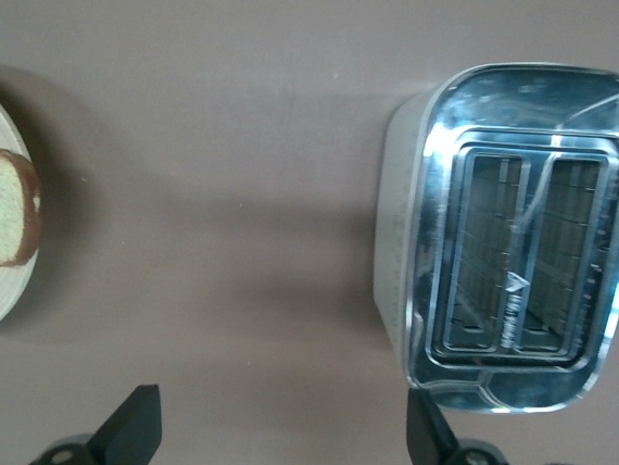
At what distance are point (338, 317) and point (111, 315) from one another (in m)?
0.27

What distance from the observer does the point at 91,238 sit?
1.562 feet

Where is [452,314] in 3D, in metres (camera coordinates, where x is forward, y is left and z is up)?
(0.296, -0.102, -0.059)

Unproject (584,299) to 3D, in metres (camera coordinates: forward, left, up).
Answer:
(0.300, -0.201, -0.049)

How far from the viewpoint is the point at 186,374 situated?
0.51 m

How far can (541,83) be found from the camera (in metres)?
0.27

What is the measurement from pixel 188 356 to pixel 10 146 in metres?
0.30

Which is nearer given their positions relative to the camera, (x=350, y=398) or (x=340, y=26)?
(x=340, y=26)

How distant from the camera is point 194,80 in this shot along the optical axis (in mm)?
441

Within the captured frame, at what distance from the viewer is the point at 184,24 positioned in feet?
1.41

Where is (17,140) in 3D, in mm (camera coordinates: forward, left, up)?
(431, 297, 93)

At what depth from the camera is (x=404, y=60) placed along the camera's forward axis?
0.43 meters

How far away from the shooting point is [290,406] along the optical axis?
51.5 cm

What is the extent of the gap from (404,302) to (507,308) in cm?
7.3

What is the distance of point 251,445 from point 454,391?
32.6 centimetres

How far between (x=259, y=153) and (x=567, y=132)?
289mm

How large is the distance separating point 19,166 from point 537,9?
0.55m

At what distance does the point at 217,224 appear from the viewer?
18.53 inches

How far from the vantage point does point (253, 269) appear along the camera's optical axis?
0.48 meters

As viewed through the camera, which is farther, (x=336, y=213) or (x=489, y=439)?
(x=489, y=439)

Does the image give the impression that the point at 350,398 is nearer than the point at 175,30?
No
